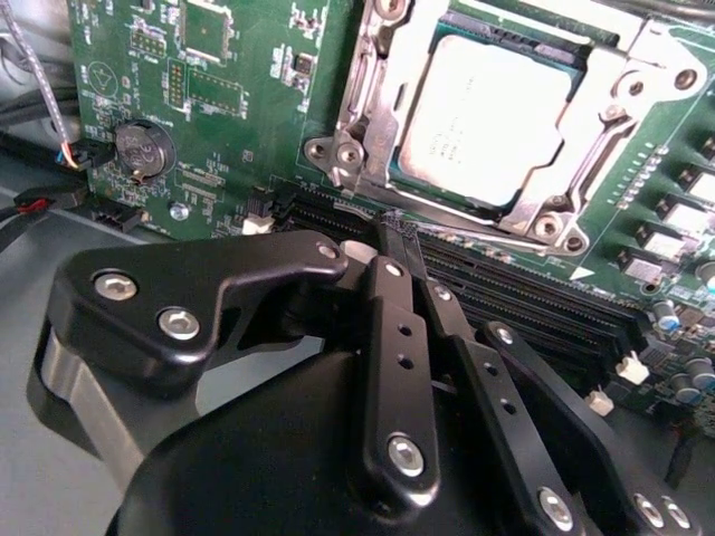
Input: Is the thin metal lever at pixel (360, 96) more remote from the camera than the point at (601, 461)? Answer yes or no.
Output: yes
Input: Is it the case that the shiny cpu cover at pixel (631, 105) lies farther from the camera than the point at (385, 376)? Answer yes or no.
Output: yes
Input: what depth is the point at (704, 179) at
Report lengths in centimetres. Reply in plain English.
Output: From the viewpoint of this photo, the point at (704, 179) is 12.5 cm away.
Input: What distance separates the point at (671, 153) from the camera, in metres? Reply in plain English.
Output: The distance from the camera to the point at (671, 153) is 0.129 m.
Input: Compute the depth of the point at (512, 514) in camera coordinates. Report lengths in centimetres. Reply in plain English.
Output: The point at (512, 514) is at a depth of 6.5 cm.
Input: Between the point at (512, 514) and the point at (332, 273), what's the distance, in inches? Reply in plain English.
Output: As the crow flies, the point at (512, 514) to the point at (332, 273) is 2.4 in.
